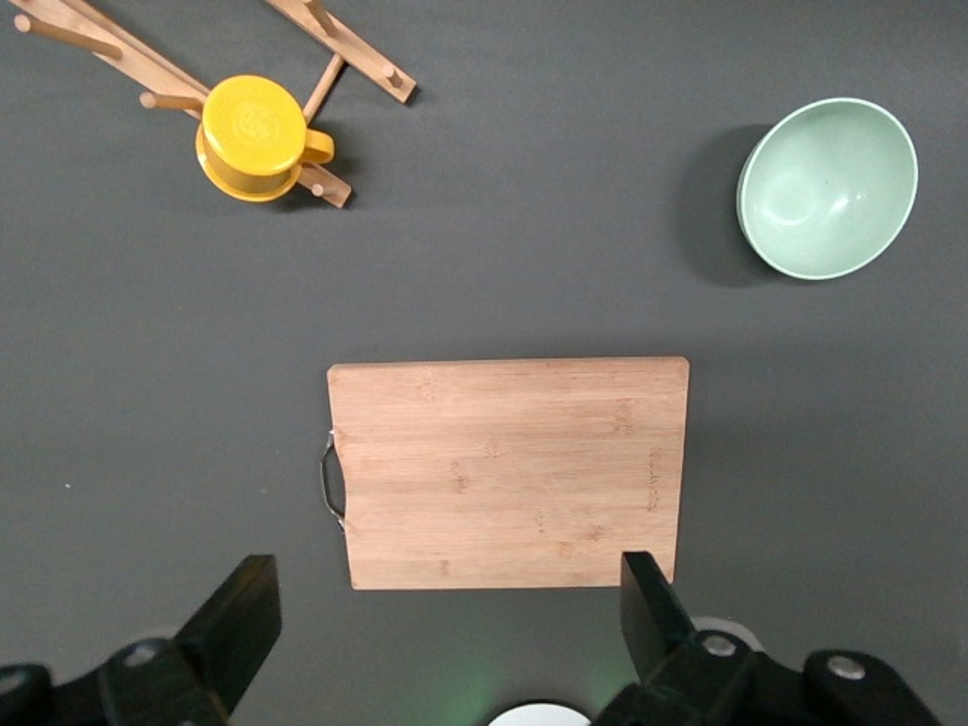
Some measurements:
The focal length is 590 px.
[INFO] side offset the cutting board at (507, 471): right by 2.8 cm
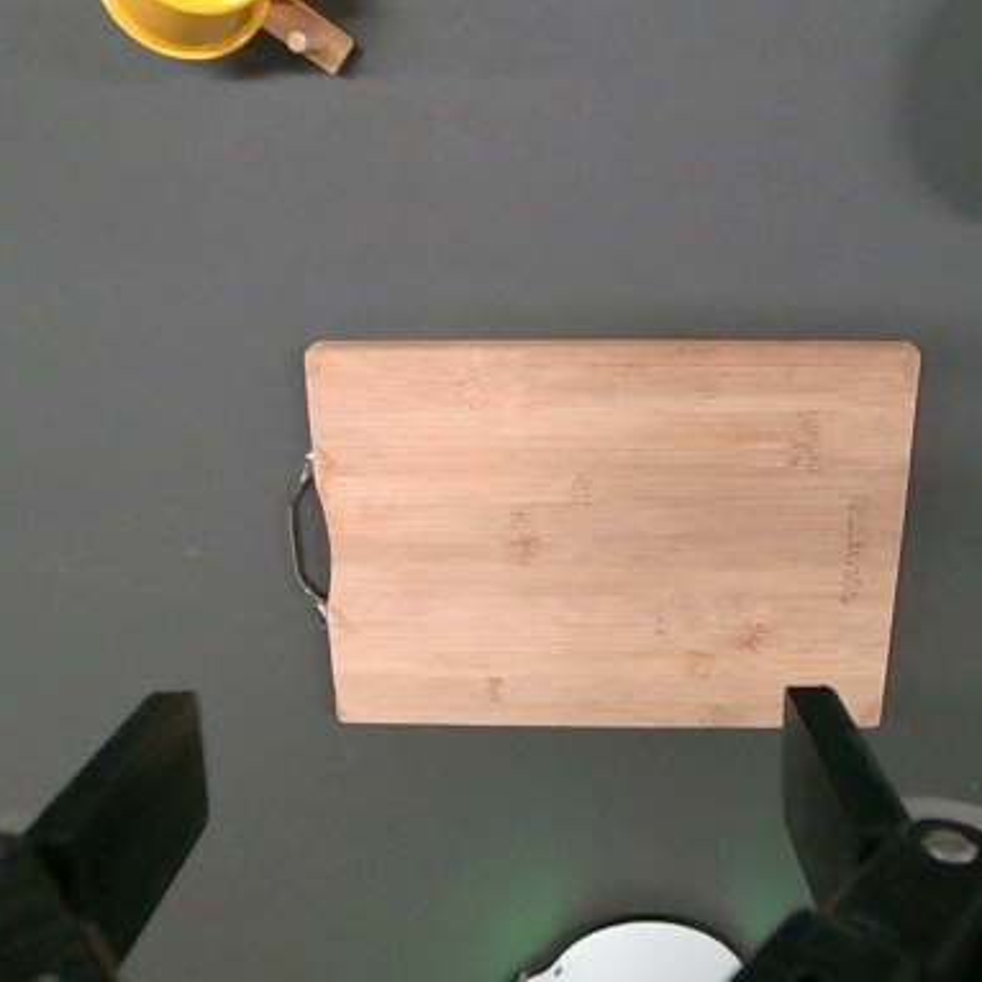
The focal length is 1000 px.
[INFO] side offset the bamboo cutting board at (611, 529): right by 3.9 cm
